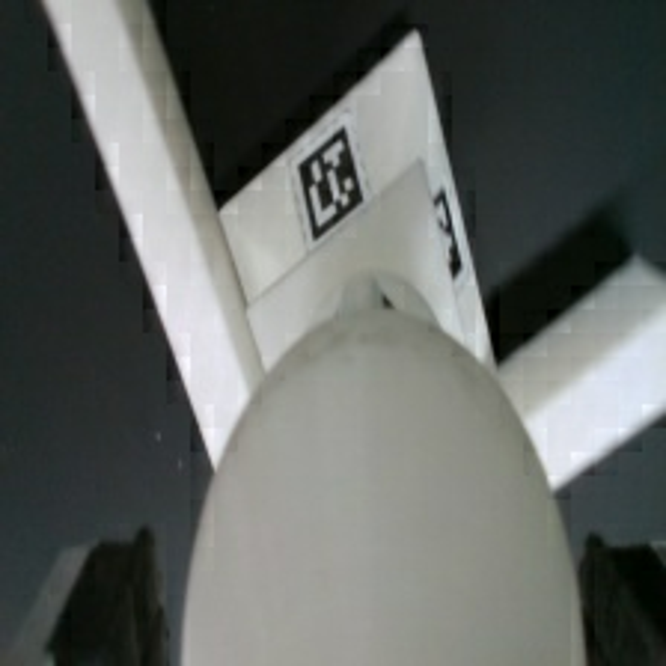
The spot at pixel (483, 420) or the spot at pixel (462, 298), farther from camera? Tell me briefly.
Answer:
Farther: the spot at pixel (462, 298)
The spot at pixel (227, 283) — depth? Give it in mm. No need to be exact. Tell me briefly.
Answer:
Depth: 176 millimetres.
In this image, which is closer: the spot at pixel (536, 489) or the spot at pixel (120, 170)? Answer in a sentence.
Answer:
The nearer one is the spot at pixel (536, 489).
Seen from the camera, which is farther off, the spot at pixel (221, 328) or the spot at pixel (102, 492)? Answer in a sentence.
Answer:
The spot at pixel (102, 492) lies farther out.
